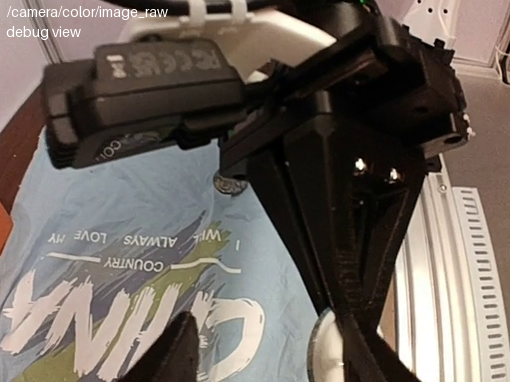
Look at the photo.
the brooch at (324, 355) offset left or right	right: 0.019 metres
